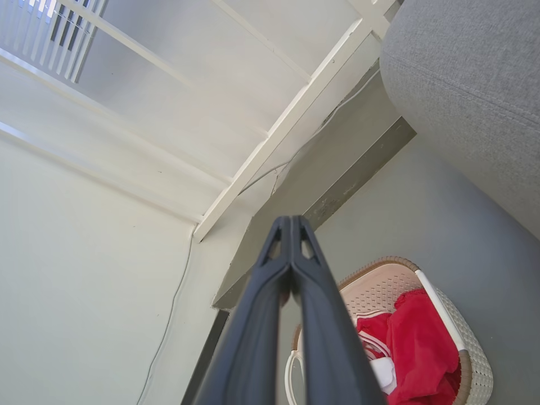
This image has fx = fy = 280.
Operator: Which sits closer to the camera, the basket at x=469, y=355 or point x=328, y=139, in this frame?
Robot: basket at x=469, y=355
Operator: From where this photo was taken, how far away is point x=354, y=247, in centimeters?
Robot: 66.3
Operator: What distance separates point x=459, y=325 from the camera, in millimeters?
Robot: 333
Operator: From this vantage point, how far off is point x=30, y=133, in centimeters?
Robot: 78.5
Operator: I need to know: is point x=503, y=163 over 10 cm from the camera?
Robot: Yes
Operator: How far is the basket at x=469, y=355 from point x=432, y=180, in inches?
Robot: 14.9
